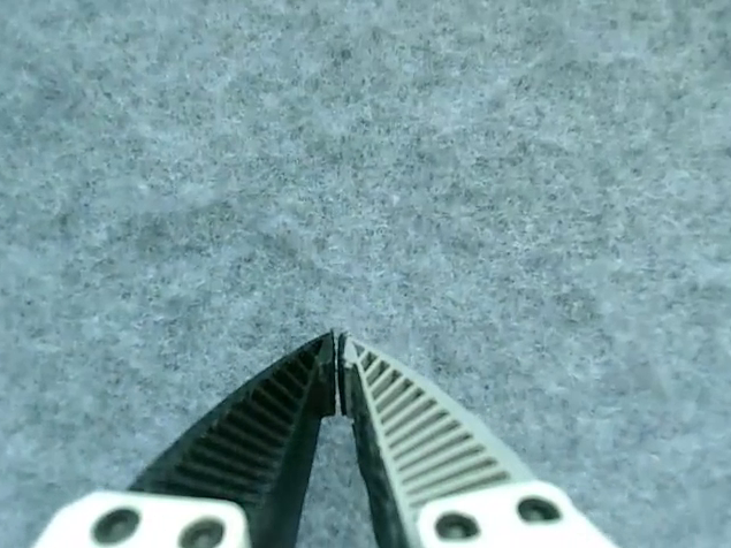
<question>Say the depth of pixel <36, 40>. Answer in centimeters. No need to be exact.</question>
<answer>13</answer>
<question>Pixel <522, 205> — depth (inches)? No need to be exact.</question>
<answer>5</answer>
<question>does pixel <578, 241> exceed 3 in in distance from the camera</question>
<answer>Yep</answer>
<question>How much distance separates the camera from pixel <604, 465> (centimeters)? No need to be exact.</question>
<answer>13</answer>
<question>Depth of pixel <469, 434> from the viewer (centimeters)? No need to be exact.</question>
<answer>9</answer>
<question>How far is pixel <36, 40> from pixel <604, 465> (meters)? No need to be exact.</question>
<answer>0.18</answer>
